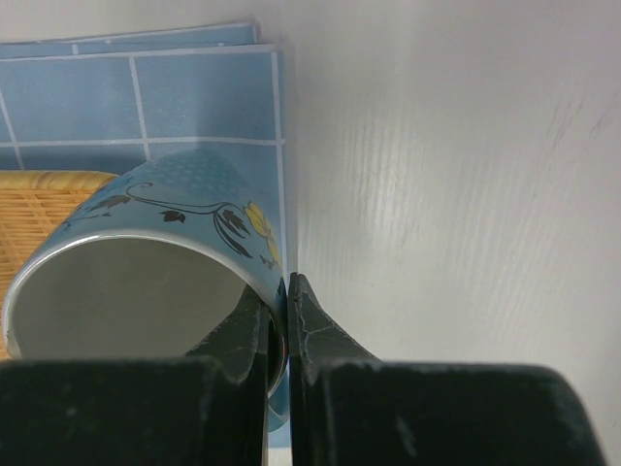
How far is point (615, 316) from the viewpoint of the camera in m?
0.28

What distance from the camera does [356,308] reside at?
286mm

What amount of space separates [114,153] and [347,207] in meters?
0.14

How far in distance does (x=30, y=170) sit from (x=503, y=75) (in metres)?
0.28

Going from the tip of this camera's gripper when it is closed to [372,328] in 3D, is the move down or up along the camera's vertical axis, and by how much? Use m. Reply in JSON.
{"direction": "down", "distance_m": 0.049}

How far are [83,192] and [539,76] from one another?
0.835 ft

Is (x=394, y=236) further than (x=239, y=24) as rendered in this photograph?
Yes

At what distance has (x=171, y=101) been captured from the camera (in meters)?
0.23

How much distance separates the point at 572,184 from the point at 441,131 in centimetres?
8.3

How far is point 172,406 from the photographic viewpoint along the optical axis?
3.2 centimetres

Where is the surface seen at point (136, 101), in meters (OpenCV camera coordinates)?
(-0.098, -0.074, 0.230)

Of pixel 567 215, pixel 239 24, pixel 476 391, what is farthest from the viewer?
pixel 567 215

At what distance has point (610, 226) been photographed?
0.847ft

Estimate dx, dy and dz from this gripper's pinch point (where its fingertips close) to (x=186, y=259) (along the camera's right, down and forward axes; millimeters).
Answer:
(-42, -6, 28)

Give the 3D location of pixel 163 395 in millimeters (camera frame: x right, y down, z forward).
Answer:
(-12, 13, 32)

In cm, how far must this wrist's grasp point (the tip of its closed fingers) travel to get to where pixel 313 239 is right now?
11.7

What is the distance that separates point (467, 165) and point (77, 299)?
208mm

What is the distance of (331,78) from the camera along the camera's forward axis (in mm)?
225

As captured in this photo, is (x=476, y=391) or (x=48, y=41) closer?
(x=476, y=391)

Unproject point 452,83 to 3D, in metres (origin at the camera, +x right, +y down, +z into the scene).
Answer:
(0.075, -0.079, 0.226)

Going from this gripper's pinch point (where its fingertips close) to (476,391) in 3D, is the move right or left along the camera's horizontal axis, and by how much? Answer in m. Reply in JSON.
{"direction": "right", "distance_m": 0.024}

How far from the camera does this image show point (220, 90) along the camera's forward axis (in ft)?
0.74

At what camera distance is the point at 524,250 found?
0.27 m

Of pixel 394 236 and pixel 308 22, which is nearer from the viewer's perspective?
pixel 308 22

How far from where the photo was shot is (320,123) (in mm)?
236

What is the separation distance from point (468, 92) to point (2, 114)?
0.27 metres

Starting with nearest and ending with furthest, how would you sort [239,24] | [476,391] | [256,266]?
[476,391] → [256,266] → [239,24]
